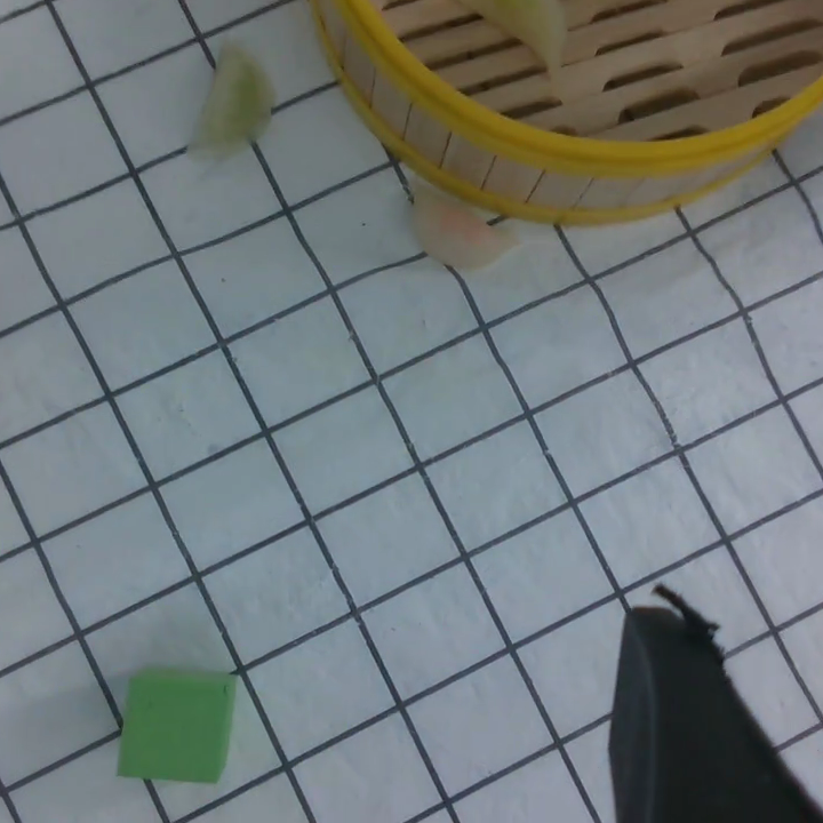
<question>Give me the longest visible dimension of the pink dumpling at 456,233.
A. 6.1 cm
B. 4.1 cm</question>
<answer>B</answer>
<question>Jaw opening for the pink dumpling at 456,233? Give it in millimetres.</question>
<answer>25 mm.</answer>
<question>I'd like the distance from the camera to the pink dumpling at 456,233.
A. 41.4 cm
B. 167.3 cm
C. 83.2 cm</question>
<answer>A</answer>
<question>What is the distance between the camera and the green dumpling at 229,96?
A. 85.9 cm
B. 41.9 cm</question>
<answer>B</answer>
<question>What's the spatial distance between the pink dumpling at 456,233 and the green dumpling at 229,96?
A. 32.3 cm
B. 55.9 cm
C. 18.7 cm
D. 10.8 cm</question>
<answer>D</answer>
